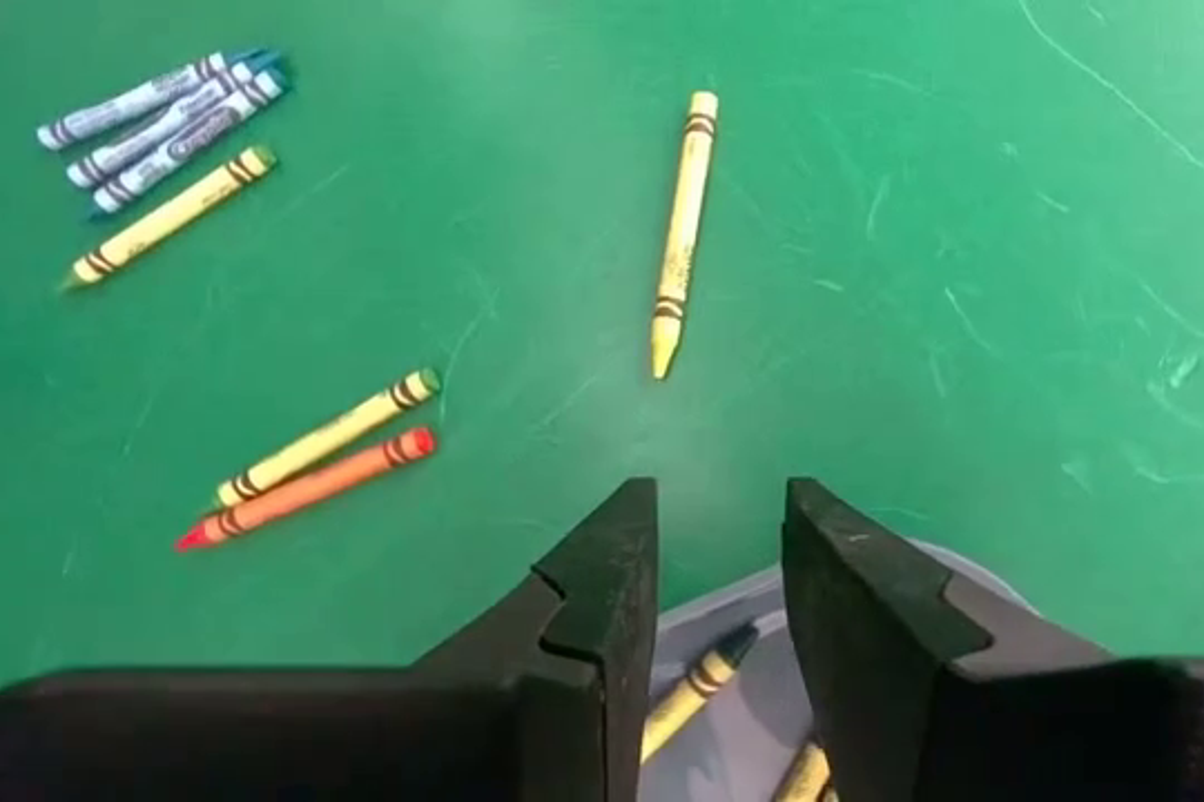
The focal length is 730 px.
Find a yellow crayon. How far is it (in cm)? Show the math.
Pixel: (665, 326)
Edge pixels: (657, 377), (706, 92)
Size in pixels = sqrt((706 - 657)^2 + (377 - 92)^2) = 289 px
Physical size: about 9.3 cm
Depth = focal length * physical size / size in pixels = 730 * 9.3 / 289 = 23.5 cm
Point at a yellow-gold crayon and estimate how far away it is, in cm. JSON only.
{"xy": [239, 170], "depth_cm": 25.3}
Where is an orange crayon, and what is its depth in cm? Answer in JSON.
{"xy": [404, 448], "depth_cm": 22.6}
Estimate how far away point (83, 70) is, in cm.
27.7
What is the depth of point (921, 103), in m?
0.225
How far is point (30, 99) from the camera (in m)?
0.279
